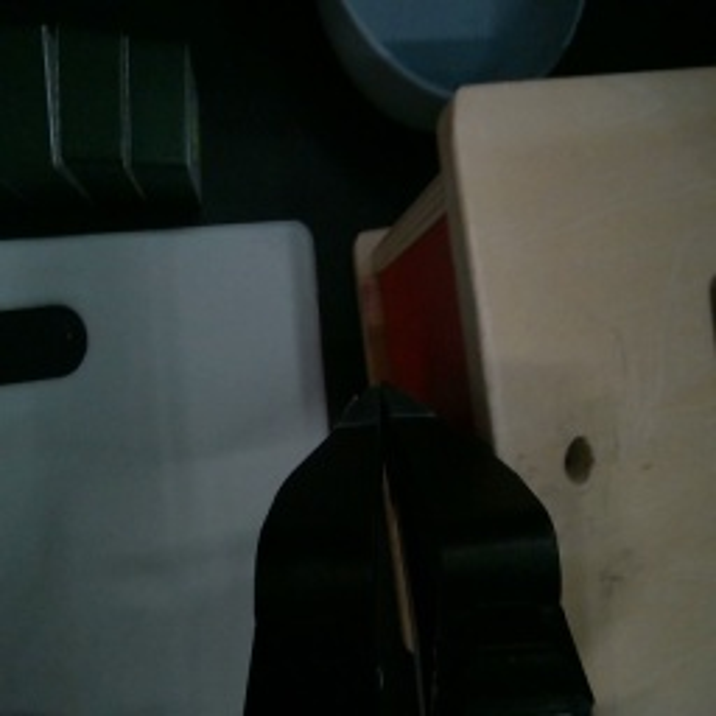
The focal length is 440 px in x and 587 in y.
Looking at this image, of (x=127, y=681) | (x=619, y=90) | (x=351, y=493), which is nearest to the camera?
(x=351, y=493)

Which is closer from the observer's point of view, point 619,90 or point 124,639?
point 619,90

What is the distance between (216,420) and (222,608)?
0.209 feet

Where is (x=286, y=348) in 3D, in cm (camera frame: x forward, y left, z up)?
(21.2, 3.3, 0.4)

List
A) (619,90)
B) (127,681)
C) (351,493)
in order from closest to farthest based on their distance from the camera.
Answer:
(351,493)
(619,90)
(127,681)

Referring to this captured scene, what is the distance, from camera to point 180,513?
7.72 inches

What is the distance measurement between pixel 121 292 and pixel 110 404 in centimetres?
3.8

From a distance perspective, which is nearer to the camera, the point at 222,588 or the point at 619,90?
the point at 619,90

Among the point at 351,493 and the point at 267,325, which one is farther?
the point at 267,325

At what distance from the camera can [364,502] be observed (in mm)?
82

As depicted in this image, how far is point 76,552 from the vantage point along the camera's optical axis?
0.607ft

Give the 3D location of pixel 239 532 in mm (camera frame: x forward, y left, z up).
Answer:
(202, 54, -60)

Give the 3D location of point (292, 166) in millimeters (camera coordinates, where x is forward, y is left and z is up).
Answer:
(218, 31, 72)

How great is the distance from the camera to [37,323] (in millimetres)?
186

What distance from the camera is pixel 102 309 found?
7.60 inches

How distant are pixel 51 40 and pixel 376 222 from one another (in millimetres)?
141

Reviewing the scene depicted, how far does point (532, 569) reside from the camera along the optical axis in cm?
7.0

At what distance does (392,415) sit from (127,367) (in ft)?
0.446

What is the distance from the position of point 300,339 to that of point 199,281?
5.1cm

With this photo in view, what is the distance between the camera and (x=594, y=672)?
0.354ft

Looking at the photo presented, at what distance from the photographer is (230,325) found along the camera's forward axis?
0.676 feet

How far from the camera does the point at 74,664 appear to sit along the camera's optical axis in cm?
18.3
